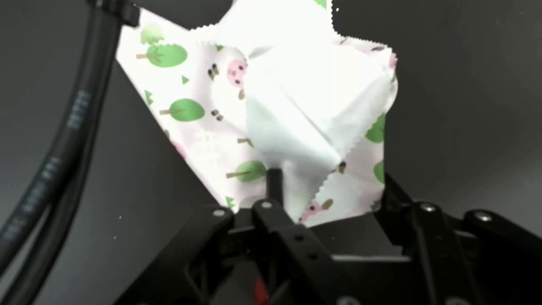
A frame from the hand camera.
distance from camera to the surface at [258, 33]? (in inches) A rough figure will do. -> 6 in
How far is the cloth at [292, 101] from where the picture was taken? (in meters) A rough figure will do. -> 0.13 m
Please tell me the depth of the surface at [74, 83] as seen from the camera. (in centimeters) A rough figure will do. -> 16 cm
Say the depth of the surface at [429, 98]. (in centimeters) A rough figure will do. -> 22 cm
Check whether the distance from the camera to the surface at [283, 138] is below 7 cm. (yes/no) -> No
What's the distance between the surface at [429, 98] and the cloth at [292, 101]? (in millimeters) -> 136 mm
